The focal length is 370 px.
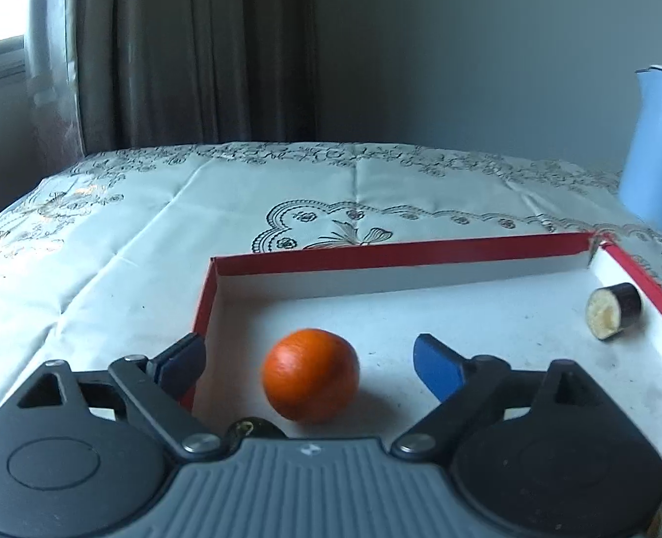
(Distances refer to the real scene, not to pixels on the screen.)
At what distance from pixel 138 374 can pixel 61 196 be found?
0.45 metres

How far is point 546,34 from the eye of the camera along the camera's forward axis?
74.5 cm

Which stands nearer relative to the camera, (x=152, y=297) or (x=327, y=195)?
(x=152, y=297)

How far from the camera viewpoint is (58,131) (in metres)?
0.53

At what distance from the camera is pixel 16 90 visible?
476mm

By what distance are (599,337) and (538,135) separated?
0.95 m

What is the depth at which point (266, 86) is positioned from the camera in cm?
102.6

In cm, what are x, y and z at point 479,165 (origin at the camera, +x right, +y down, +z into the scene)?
(22.3, -15.1, 49.9)

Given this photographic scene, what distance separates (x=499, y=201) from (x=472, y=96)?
755 mm

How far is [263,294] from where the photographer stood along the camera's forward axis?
232 mm

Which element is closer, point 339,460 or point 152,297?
point 339,460

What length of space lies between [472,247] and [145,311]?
0.755 feet

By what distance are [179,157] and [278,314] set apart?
1.203 feet

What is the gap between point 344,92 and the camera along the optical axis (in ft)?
3.70

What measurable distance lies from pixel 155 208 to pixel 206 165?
12.1 centimetres

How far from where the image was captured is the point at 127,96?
0.57 m

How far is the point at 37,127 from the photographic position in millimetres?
528

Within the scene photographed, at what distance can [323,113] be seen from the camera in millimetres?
1199

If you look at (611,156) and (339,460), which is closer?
(339,460)

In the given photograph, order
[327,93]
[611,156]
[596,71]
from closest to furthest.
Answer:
1. [596,71]
2. [611,156]
3. [327,93]

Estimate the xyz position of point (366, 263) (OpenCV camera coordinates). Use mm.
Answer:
(23, -4, 236)

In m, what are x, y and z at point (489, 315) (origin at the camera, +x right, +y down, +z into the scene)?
(0.105, 0.032, 0.226)

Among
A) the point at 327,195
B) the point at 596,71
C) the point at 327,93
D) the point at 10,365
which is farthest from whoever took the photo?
the point at 327,93
